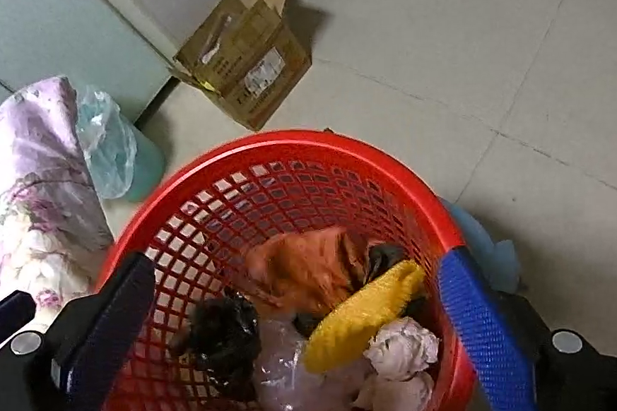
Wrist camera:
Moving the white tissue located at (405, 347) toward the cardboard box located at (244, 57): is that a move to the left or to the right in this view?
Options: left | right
left
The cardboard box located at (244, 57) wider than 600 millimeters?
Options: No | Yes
No
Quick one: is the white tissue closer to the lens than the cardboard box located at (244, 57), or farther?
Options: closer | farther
closer
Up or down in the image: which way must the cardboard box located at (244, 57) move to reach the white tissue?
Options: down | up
down
